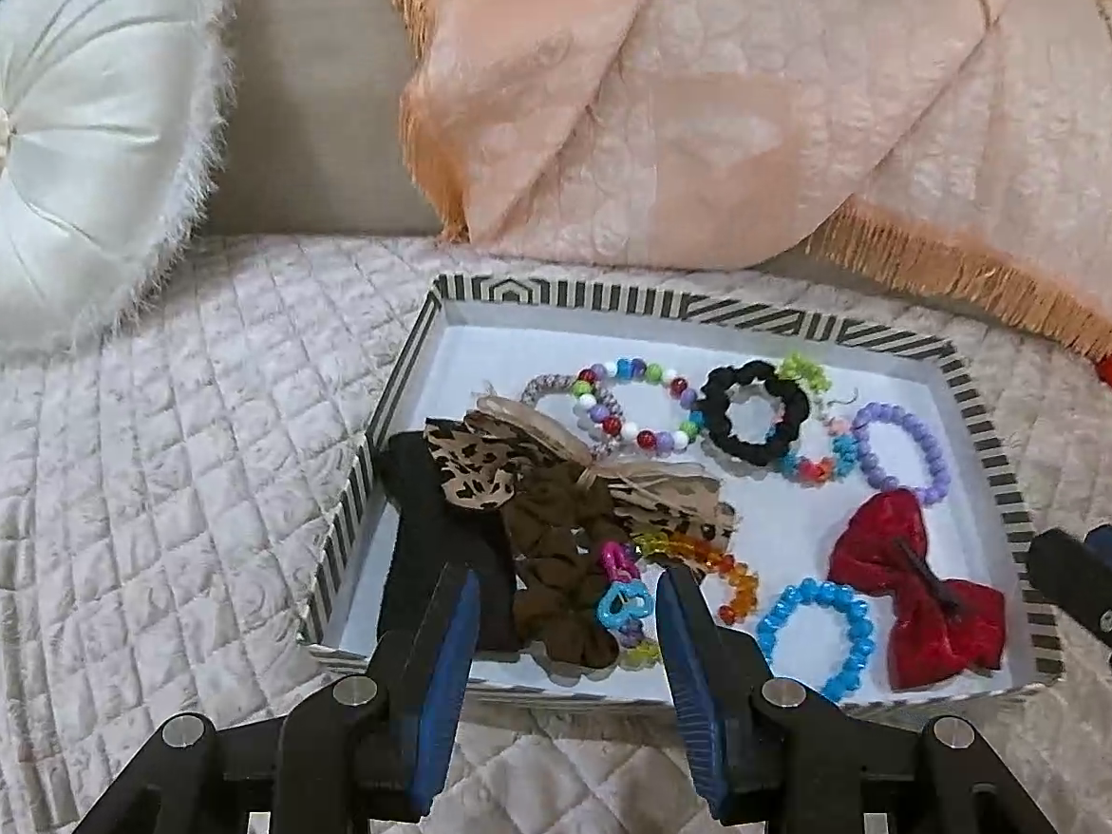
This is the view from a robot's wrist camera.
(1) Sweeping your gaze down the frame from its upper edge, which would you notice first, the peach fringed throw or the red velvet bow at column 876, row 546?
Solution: the peach fringed throw
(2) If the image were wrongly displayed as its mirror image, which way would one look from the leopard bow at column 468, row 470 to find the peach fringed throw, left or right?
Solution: left
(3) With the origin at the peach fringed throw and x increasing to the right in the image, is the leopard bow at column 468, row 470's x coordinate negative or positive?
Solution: negative
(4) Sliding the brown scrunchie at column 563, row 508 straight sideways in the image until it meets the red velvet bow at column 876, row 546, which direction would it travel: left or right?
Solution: right
